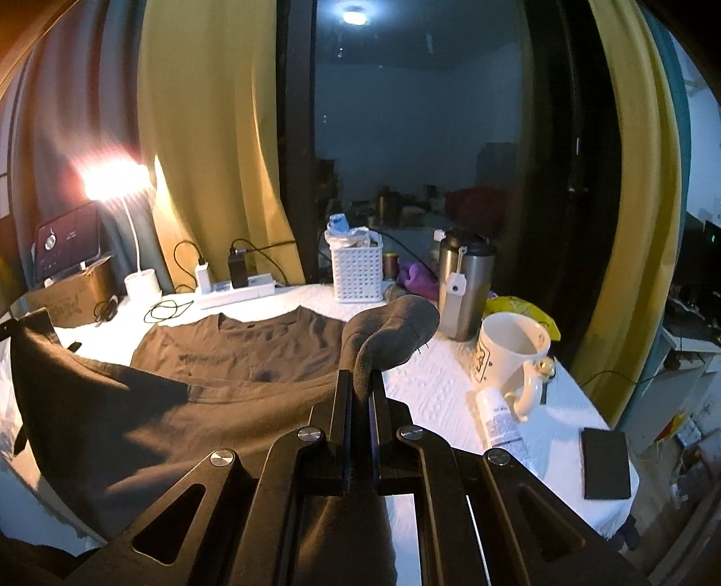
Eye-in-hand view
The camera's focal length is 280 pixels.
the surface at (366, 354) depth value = 4.8 in
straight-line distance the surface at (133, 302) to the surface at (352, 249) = 22.4 in
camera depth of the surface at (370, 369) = 4.6 in
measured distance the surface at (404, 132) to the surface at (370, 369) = 25.5 in
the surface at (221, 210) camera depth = 20.9 in
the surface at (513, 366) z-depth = 11.2 in
